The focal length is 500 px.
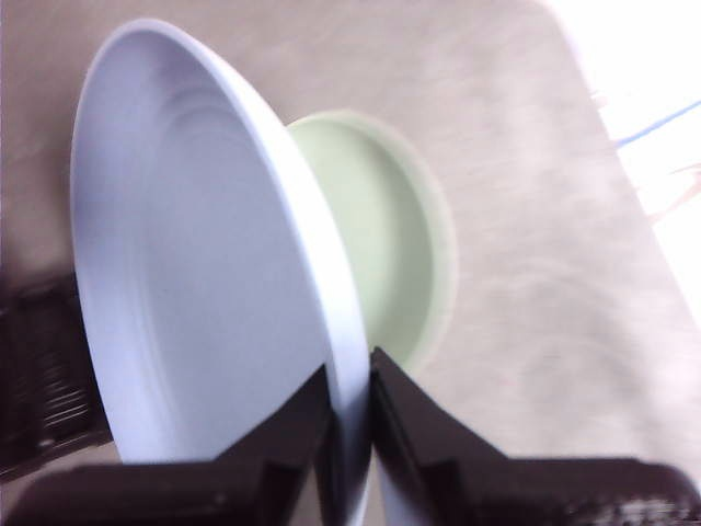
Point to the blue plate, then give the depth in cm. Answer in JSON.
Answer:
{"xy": [198, 285], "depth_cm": 20.4}

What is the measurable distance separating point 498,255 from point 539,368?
0.455ft

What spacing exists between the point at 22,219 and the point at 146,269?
0.642ft

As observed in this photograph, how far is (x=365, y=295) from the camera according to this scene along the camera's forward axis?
34.8 cm

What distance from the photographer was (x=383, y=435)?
0.107 metres

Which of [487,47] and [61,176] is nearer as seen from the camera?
[61,176]

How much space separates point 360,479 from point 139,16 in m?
0.491

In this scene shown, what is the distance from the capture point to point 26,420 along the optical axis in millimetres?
312

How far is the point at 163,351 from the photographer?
0.236m

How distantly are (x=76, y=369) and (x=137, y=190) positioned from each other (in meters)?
0.171

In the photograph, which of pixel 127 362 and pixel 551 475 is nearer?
pixel 551 475

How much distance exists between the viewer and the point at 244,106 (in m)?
0.116

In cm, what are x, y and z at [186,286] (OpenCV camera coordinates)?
(-7.3, 1.0, 21.1)

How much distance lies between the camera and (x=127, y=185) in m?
0.225

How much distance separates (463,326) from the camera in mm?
539

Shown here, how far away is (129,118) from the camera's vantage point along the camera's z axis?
20.2 cm

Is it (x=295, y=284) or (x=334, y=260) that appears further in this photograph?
(x=295, y=284)

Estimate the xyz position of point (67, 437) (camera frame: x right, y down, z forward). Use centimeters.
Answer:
(-18.6, 11.1, 31.9)
